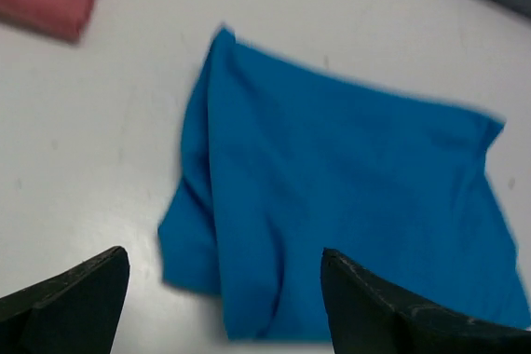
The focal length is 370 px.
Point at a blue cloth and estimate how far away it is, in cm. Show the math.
Position in the image: (304, 162)
Edge pixels: (183, 169), (519, 279)
Apparent size = sqrt((519 - 183)^2 + (279 - 169)^2) = 354 px
Real size ≈ 24.4 cm
Distance from the camera = focal length * real size / apparent size = 370 * 24.4 / 354 = 25.5 cm
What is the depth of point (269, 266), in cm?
19.9
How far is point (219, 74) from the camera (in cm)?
23.8
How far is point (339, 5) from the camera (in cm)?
34.3
